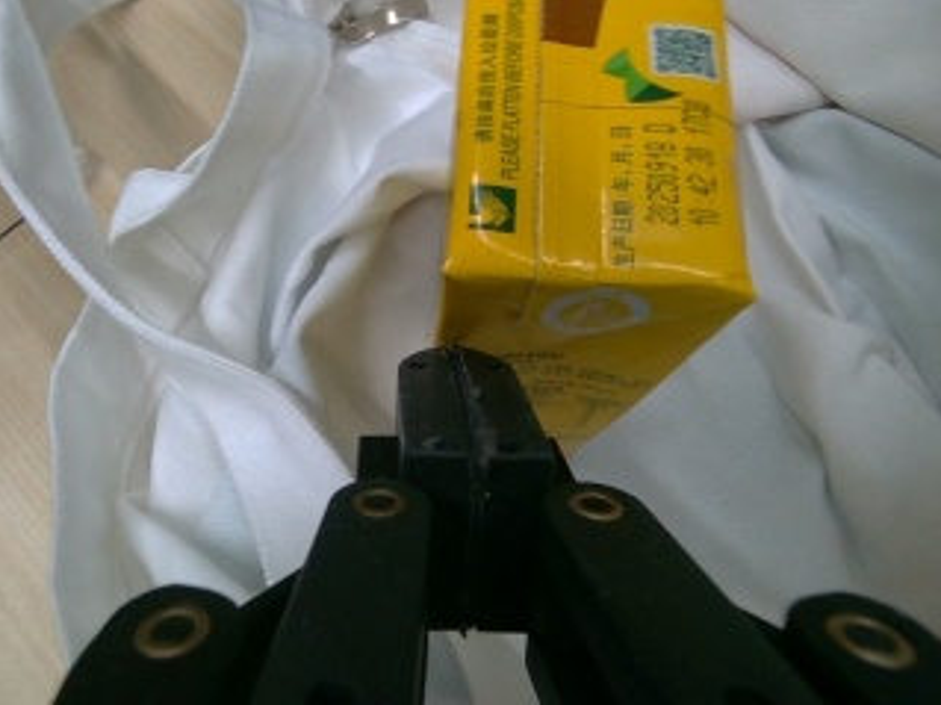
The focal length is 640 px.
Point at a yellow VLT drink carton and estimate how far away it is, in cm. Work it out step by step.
Position in the image: (597, 278)
Endpoints: (452, 218), (738, 218)
Span in the image = 738 − 452 = 286 px
True span ≈ 3.7 cm
Depth = focal length × true span ÷ span in the image = 640 × 3.7 ÷ 286 = 8.3 cm
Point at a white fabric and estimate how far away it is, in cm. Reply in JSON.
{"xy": [815, 452], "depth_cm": 17.3}
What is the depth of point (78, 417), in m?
0.15
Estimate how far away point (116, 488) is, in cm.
15.5
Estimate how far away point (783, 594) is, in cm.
16.2
